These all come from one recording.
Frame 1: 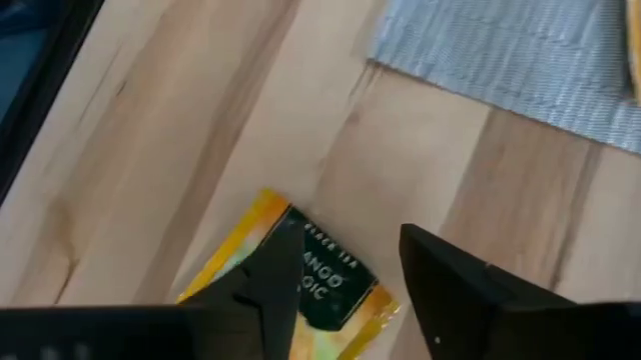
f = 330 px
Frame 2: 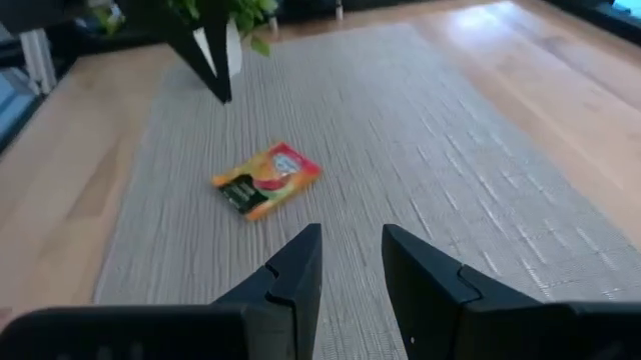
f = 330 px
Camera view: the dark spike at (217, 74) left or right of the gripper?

left

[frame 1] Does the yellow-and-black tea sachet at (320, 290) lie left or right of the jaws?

left

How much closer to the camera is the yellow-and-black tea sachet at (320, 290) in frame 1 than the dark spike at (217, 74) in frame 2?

116 millimetres

